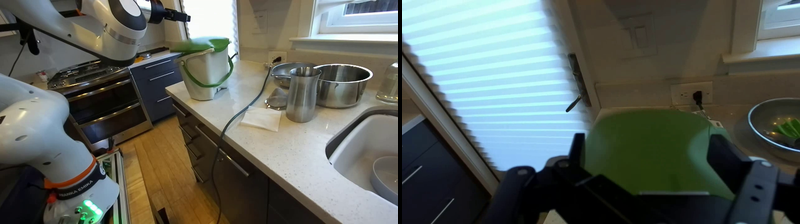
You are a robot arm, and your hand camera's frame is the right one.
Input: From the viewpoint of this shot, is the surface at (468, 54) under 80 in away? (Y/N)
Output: Y.
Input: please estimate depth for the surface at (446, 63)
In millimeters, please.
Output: Depth: 1038 mm.
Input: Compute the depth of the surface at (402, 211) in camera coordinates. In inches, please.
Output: Its depth is about 45 in.
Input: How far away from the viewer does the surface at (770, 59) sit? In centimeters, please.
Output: The surface at (770, 59) sits about 58 cm away.
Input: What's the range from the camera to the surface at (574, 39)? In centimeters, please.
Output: Maybe 76 cm.
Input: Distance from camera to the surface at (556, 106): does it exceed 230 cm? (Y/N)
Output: N.
